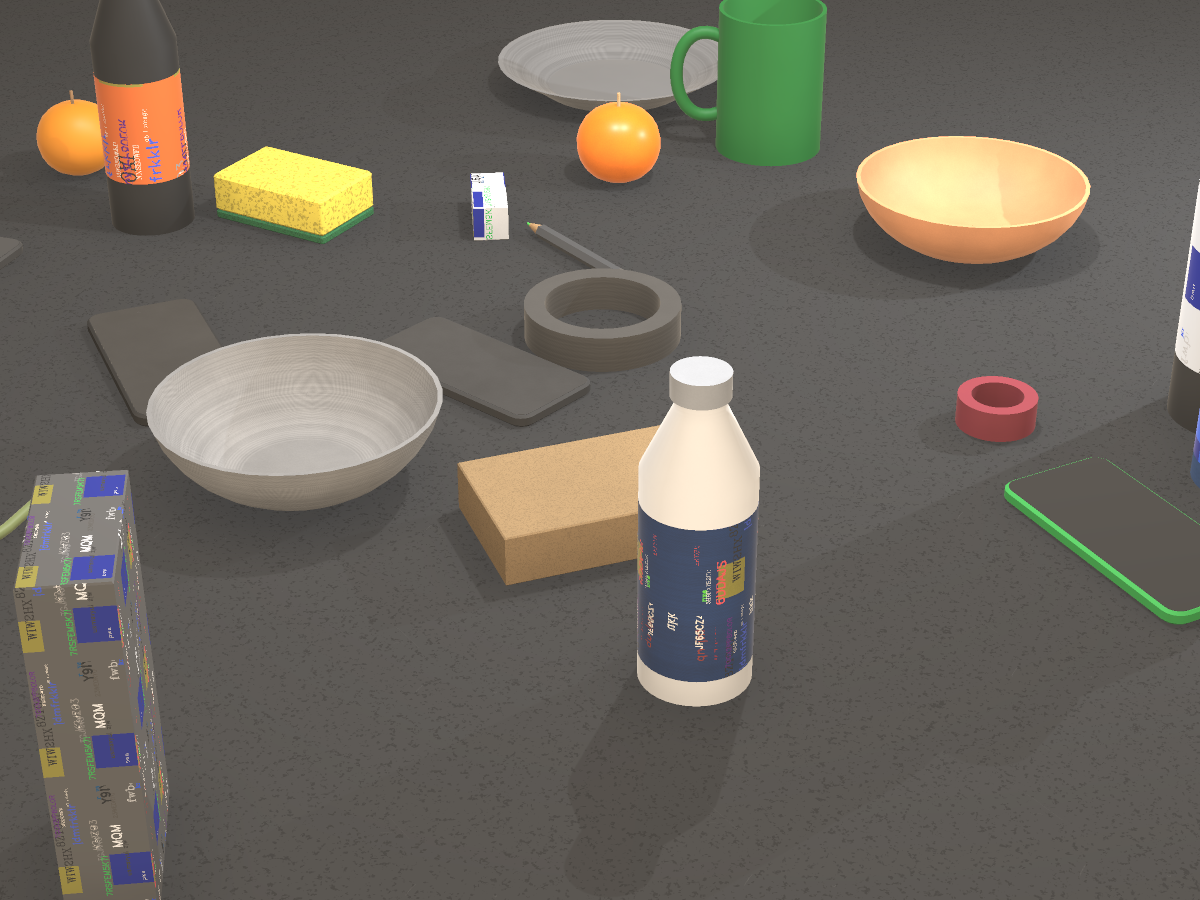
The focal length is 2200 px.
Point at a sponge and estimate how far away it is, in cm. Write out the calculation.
Location: (294, 194)
Opposite edges: (214, 175), (372, 214)
Size in the image = √((372 − 214)² + (214 − 175)²) = 163 px
Actual size ≈ 11.7 cm
Distance from the camera = focal length × actual size / size in the image = 2200 × 11.7 / 163 = 157.9 cm
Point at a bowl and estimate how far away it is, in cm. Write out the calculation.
Location: (295, 418)
Opposite edges: (148, 422), (434, 422)
Size in the image = 434 − 148 = 286 px
Actual size ≈ 16.4 cm
Distance from the camera = focal length × actual size / size in the image = 2200 × 16.4 / 286 = 126.2 cm
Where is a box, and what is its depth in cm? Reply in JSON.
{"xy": [556, 505], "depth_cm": 120.7}
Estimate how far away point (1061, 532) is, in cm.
122.6
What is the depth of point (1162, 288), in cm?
150.9
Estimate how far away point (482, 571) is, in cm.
120.6
